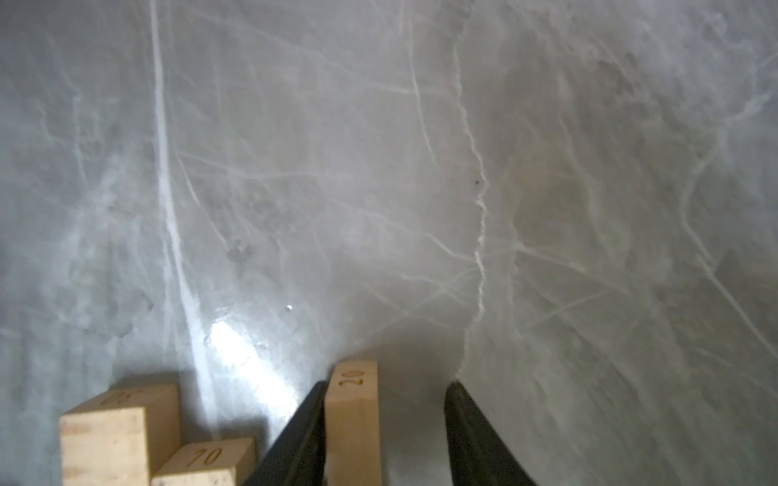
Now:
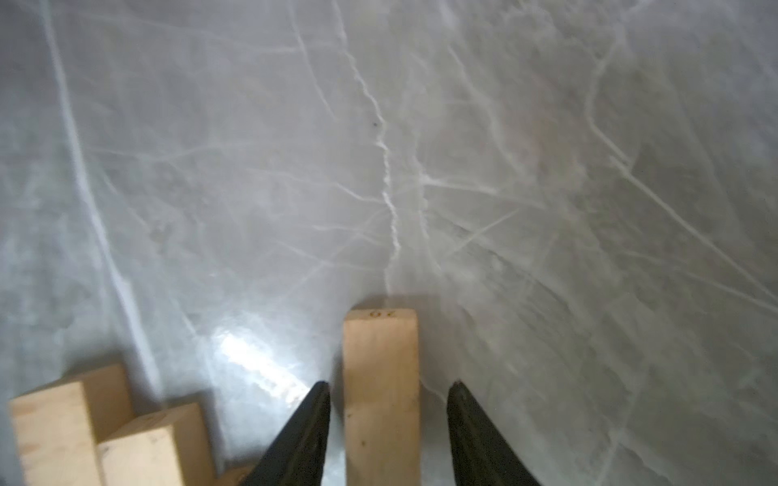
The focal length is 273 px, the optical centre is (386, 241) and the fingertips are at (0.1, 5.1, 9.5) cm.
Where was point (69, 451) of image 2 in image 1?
[120, 481]
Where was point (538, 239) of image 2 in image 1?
[618, 324]
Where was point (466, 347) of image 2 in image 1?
[533, 420]
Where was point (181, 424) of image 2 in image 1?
[241, 466]
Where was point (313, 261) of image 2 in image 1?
[394, 309]
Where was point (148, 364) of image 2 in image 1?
[204, 390]
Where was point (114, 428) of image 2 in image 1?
[165, 457]
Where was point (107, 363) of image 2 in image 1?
[160, 383]
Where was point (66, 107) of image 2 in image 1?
[159, 103]
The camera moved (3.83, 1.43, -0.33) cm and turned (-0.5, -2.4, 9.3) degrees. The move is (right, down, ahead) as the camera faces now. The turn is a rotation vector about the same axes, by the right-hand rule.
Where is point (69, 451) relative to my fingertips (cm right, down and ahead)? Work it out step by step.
Same point in image 1: (120, 481)
Lens distortion: small
With the camera's turn undone = (120, 481) rotated by (0.5, 2.4, -9.3) degrees = (183, 506)
Disparity in x = 183 - 69 = 114 px
Pixels from centre = 183 - 386 = -203 px
Depth = (focal length × move right - pixels from centre × move ahead) / disparity = (273 × 3.83 - (-203) × (-0.33)) / 114 = (1045.59 - 66.99) / 114 = 978.6 / 114 = 8.6 cm
Right of the camera ≈ -10.0 cm
Down from the camera ≈ 6.2 cm
From the fingertips = (right, down, depth) - fingertips = (-10.0, 6.2, 8.6) - (0.1, 5.1, 9.5) = (-10.1, 1.1, -0.9) cm
Between the fingers? no
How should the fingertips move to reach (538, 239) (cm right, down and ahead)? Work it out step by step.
Same point in image 1: (618, 324)
Lens distortion: small
With the camera's turn undone = (618, 324) rotated by (0.5, 2.4, -9.3) degrees = (649, 284)
Disparity in x = 649 - 538 = 111 px
Pixels from centre = 649 - 386 = 263 px
Depth = (focal length × move right - pixels from centre × move ahead) / disparity = (273 × 3.83 - 263 × (-0.33)) / 111 = (1045.59 - (-86.79)) / 111 = 1132.38 / 111 = 10.2 cm
Right of the camera = (x - centre x) × depth / focal length = (538 - 386) × 10.2 / 273 = 5.7 cm
Down from the camera = (y - centre y) × depth / focal length = (239 - 241) × 10.2 / 273 = -0.1 cm
From the fingertips = (right, down, depth) - fingertips = (5.7, -0.1, 10.2) - (0.1, 5.1, 9.5) = (5.6, -5.2, 0.7) cm
Between the fingers? no
